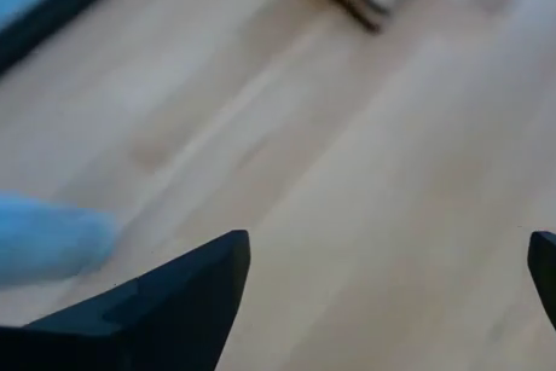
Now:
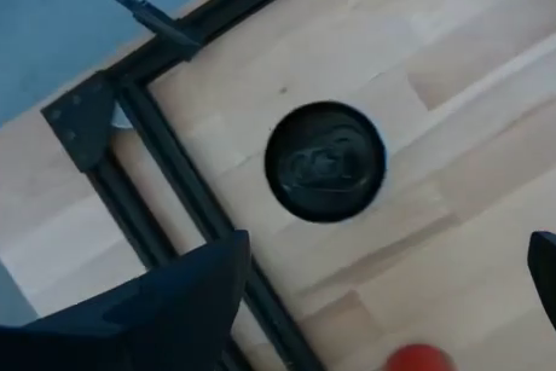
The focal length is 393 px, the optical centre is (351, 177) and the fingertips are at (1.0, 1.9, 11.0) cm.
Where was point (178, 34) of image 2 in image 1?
out of view
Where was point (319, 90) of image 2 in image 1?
[34, 182]
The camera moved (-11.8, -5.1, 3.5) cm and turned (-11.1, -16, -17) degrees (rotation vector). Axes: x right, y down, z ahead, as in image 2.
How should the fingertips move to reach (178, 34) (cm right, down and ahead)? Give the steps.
Same point in image 1: out of view, so can't triangulate
Depth ~ 29.5 cm
Right of the camera ~ -13.2 cm
Down from the camera ~ -10.9 cm
Offset = (right, down, depth) - fingertips = (-13.2, -10.9, 29.5) - (1.0, 1.9, 11.0) = (-14.2, -12.8, 18.5) cm
Would closing now pinch that exact spot? no
